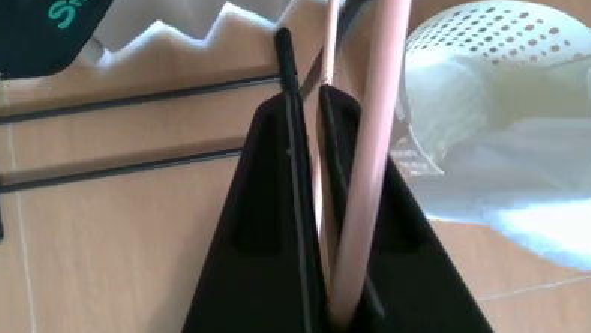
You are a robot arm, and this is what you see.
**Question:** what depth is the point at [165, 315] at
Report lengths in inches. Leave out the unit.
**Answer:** 45.5

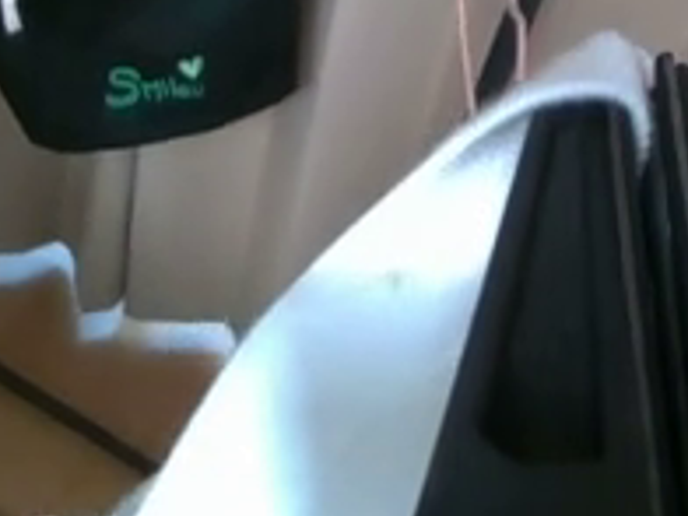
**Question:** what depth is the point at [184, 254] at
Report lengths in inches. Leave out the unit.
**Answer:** 58.7

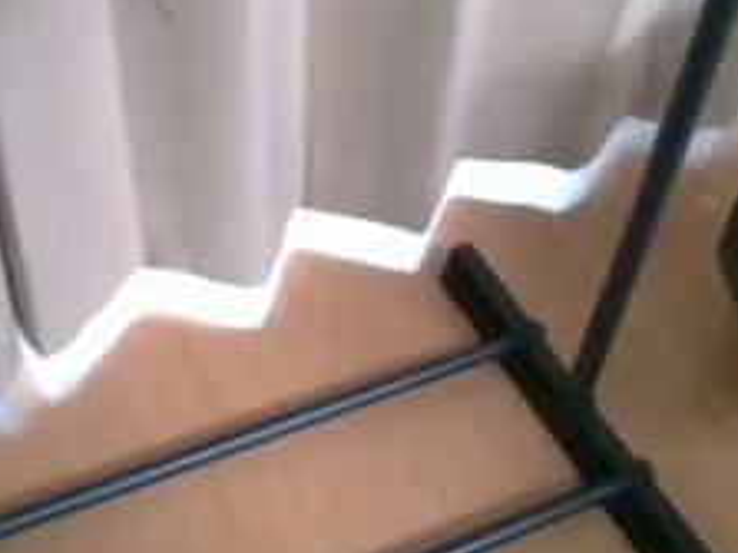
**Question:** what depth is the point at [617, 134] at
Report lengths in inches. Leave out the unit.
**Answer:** 48.7

